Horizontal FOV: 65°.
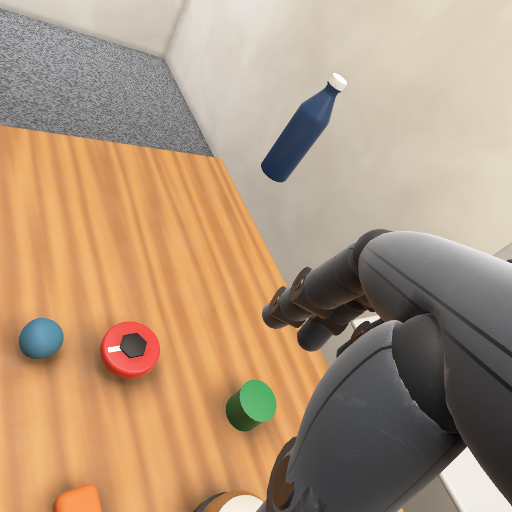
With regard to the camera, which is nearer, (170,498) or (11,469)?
(11,469)

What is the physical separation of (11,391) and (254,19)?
2000 mm

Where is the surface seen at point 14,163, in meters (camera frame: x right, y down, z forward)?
(-0.346, -0.132, 0.574)

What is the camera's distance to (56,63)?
2022 mm

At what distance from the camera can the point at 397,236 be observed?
0.118 metres

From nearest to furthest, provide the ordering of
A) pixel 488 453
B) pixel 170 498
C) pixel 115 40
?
1. pixel 488 453
2. pixel 170 498
3. pixel 115 40

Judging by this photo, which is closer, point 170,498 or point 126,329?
point 170,498

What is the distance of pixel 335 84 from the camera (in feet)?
2.515

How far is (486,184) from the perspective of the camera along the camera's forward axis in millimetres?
1150

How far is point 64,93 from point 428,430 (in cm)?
221.5

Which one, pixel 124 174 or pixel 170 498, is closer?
pixel 170 498

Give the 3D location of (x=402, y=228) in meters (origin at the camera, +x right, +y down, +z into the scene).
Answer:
(0.497, -0.093, 1.358)

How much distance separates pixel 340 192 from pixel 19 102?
141.5 centimetres

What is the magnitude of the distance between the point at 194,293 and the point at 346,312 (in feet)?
1.387

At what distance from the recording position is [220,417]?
49.5 centimetres

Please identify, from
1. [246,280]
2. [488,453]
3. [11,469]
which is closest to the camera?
[488,453]

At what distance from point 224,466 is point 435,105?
1.227m

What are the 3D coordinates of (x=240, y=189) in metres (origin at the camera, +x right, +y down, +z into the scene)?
(-0.079, -0.341, 2.052)

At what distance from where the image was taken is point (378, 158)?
4.664ft

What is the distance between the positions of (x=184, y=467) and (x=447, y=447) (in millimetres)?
425

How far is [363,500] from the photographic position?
0.278ft

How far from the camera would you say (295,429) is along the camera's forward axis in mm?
539

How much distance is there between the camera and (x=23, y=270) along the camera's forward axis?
19.02 inches
